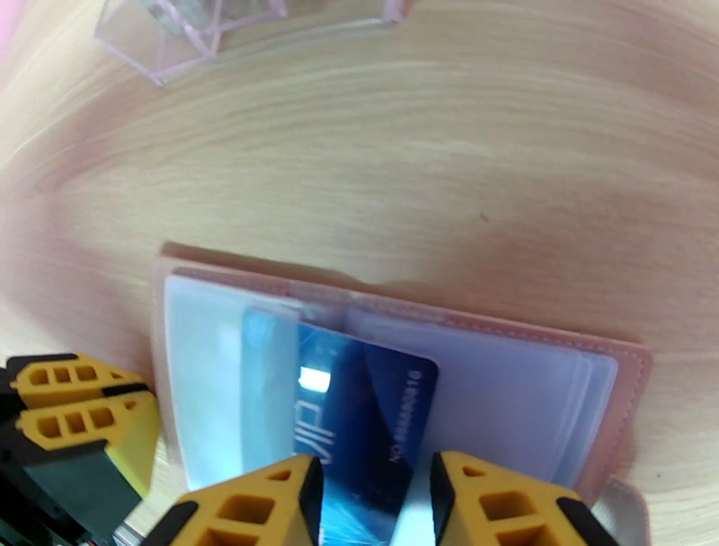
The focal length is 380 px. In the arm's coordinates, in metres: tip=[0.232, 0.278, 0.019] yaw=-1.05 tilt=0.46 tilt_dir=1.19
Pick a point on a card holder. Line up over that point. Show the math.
Card holder: pixel (592, 378)
Spot straight below the gripper: (384, 463)
Gap right in the image ≈ 0.053 m
Gap up in the image ≈ 0.025 m
Image right, in the arm's axes = (cos(yaw), sin(yaw)) = (cos(-1.05), sin(-1.05)) = (0.498, -0.867)
Image up, in the arm's axes = (-sin(yaw), cos(yaw)) = (0.867, 0.498)
Move = gap right · image right + gap up · image up = 0.053 · (0.498, -0.867) + 0.025 · (0.867, 0.498) = (0.048, -0.034) m
New position = tip + move = (0.232, 0.278) + (0.048, -0.034) = (0.280, 0.244) m
Distance to move = √(0.048² + (-0.034)²) = 0.059 m
Lined up already (within 0.02 m)? 0.059 ≥ 0.02, so no
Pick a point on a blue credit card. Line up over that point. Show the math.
Blue credit card: pixel (363, 402)
Spot straight below the gripper: (384, 463)
Gap right in the image ≈ -0.005 m
Gap up in the image ≈ 0.019 m
Image right, in the arm's axes = (cos(yaw), sin(yaw)) = (cos(-1.05), sin(-1.05)) = (0.498, -0.867)
Image up, in the arm's axes = (-sin(yaw), cos(yaw)) = (0.867, 0.498)
Move = gap right · image right + gap up · image up = -0.005 · (0.498, -0.867) + 0.019 · (0.867, 0.498) = (0.014, 0.014) m
New position = tip + move = (0.232, 0.278) + (0.014, 0.014) = (0.246, 0.292) m
Distance to move = √(0.014² + 0.014²) = 0.01980 m
Lined up already (within 0.02 m)? 0.01980 < 0.02, so yes
